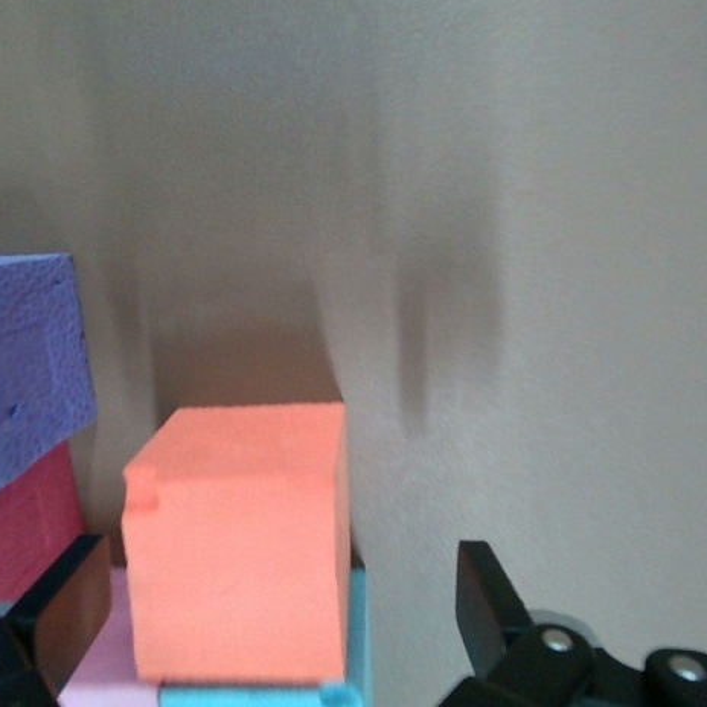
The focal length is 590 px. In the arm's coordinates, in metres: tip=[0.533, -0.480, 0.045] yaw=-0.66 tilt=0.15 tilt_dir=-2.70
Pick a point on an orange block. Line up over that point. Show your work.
Orange block: pixel (239, 564)
Spot straight below the gripper: (284, 571)
Gap right in the picture ≈ -0.009 m
Gap up in the picture ≈ 0.010 m
Picture right, in the arm's axes = (cos(yaw), sin(yaw)) = (cos(-0.66), sin(-0.66)) = (0.790, -0.613)
Picture up, in the arm's axes = (-sin(yaw), cos(yaw)) = (0.613, 0.790)
Move = gap right · picture right + gap up · picture up = -0.009 · (0.790, -0.613) + 0.010 · (0.613, 0.790) = (-0.001, 0.013) m
Target = tip + move = (0.533, -0.480) + (-0.001, 0.013) = (0.532, -0.467) m
Distance to move = √((-0.001)² + 0.013²) = 0.013 m
Lined up already (within 0.02 m)? 0.013 < 0.02, so yes
